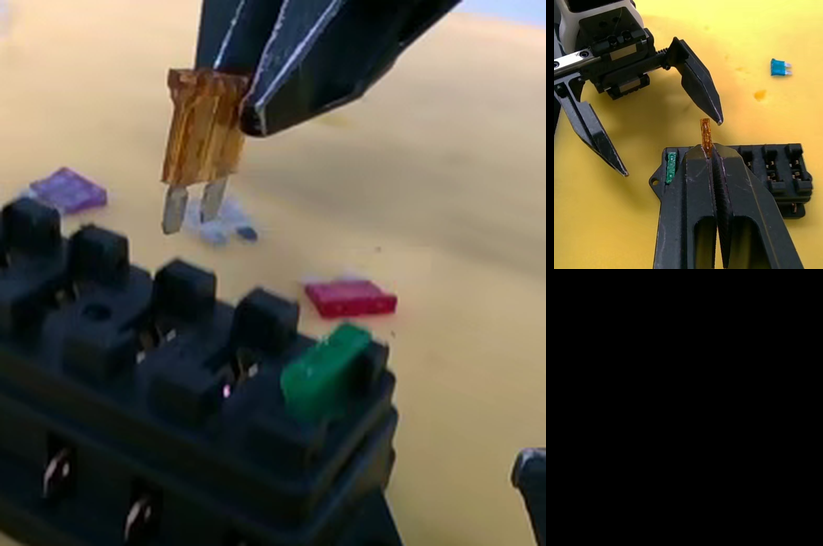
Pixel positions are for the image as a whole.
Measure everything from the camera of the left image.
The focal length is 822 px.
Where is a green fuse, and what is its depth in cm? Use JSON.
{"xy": [329, 365], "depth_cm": 11.0}
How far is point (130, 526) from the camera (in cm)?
11.6
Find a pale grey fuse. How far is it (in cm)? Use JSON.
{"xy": [228, 228], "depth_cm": 21.6}
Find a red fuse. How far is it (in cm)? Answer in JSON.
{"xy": [348, 300], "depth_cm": 18.7}
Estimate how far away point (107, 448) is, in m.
0.117
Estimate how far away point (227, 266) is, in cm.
20.1
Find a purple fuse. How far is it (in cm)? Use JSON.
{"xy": [65, 191], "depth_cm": 21.6}
